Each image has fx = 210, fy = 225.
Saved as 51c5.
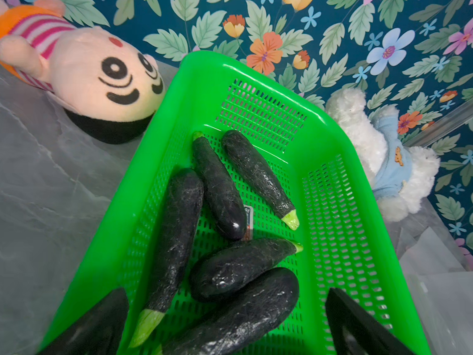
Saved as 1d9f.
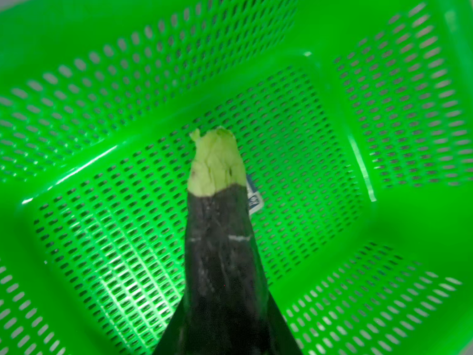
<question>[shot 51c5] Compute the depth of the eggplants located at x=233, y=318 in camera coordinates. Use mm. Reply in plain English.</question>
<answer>Its depth is about 169 mm.</answer>
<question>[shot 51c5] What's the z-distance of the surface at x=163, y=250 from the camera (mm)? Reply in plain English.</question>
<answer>It's about 178 mm away.</answer>
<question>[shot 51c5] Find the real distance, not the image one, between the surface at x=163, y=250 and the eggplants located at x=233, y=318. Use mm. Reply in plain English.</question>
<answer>Estimated: 79 mm.</answer>
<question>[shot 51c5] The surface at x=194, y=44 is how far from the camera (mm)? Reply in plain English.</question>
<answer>391 mm from the camera.</answer>
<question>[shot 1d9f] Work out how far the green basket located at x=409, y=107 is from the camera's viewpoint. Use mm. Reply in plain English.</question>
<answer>183 mm or so.</answer>
